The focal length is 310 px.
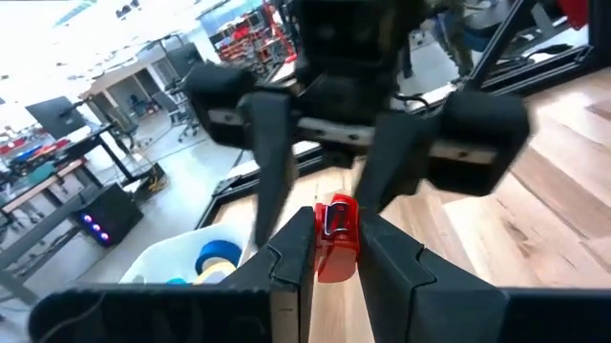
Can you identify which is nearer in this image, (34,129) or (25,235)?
(25,235)

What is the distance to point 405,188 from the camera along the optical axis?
0.564 ft

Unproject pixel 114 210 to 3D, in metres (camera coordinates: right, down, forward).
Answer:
(-2.056, 0.380, 3.255)

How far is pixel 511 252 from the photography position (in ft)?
0.958

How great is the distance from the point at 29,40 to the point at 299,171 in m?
5.149

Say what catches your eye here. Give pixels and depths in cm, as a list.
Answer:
- small red stapler (334, 250): 9.3 cm

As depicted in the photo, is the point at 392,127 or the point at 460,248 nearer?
the point at 392,127

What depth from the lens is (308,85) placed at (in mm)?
179

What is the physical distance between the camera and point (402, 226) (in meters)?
0.385

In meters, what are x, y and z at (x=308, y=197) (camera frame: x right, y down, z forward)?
(0.002, 0.041, 0.540)

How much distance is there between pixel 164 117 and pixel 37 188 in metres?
2.268

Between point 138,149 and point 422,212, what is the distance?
16.557 feet

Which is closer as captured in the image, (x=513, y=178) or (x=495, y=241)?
(x=495, y=241)

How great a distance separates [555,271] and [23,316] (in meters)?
3.760

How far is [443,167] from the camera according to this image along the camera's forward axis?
17.8cm

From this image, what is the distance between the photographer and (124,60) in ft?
14.683

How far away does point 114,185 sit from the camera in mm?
3329

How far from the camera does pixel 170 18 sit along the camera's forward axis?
14.648 feet
